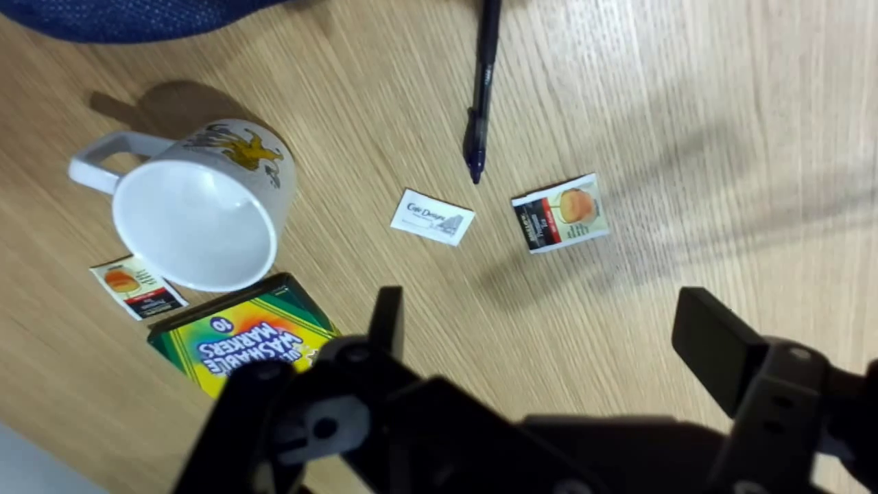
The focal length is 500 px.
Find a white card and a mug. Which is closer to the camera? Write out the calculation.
White card: pixel (431, 217), depth ~ 39.8 cm
Mug: pixel (196, 219), depth ~ 35.7 cm
Compare the depths: 35.7 < 39.8
Closer: mug
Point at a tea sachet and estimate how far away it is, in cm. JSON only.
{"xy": [560, 215], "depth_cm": 39.2}
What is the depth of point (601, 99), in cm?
34.1
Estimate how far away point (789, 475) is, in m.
0.07
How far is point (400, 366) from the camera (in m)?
0.11
